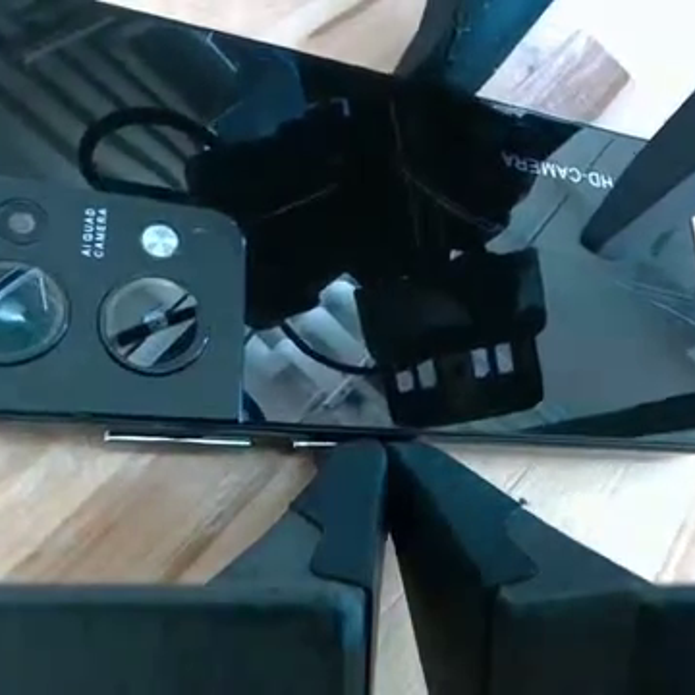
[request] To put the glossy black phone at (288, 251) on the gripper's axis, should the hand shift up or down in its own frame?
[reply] up
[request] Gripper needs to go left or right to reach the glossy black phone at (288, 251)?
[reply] left
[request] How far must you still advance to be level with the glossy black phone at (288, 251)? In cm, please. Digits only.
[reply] 1.4
